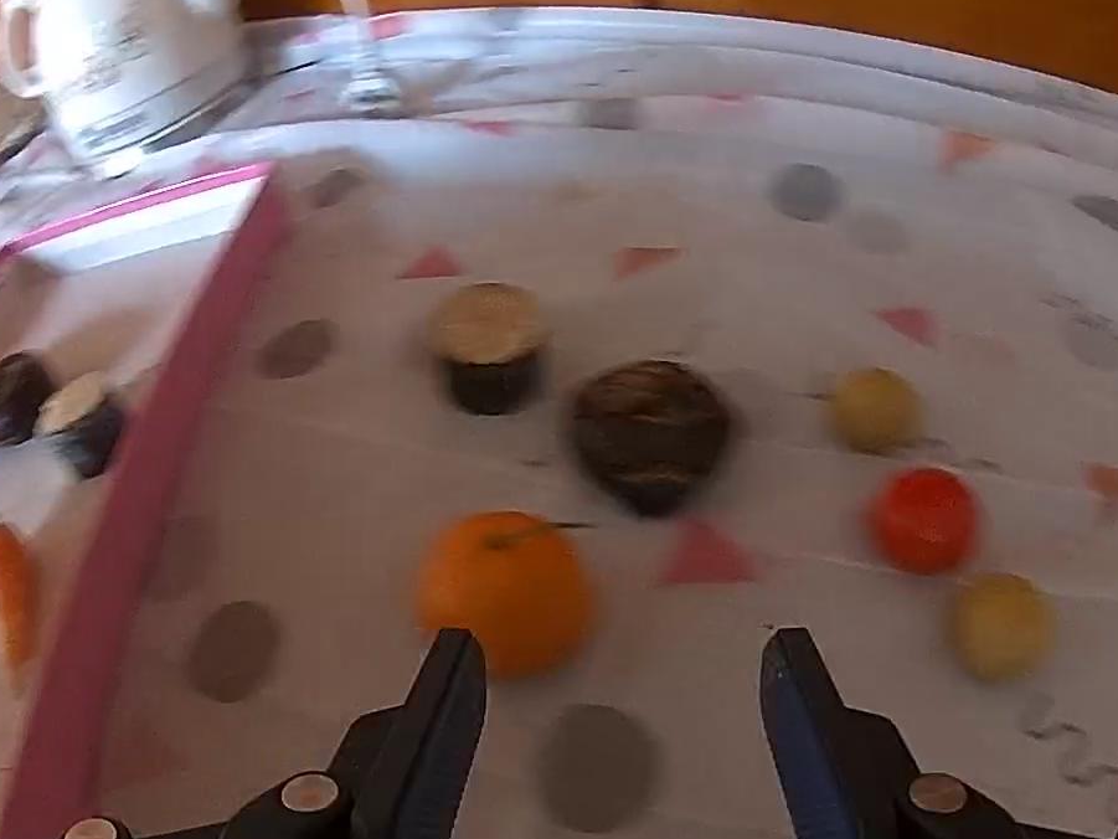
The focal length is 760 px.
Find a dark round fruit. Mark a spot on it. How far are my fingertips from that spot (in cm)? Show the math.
Where the fingertips would meet: at (628, 651), depth ≈ 12.9 cm
Dark round fruit: at (649, 431), depth ≈ 20.1 cm
Forward = object depth − fingertip depth = 20.1 − 12.9 = 7.2 cm
Right of the fingertips ≈ 0.6 cm
Down from the fingertips ≈ -3.9 cm
Straight-line distance = √(forward² + right² + down²) = √(7.2² + 0.6² + (-3.9)²) = 8.2 cm
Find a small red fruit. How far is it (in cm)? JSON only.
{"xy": [922, 520], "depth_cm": 18.4}
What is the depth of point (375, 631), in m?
0.188
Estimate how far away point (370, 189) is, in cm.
33.2
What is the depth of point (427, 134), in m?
0.334
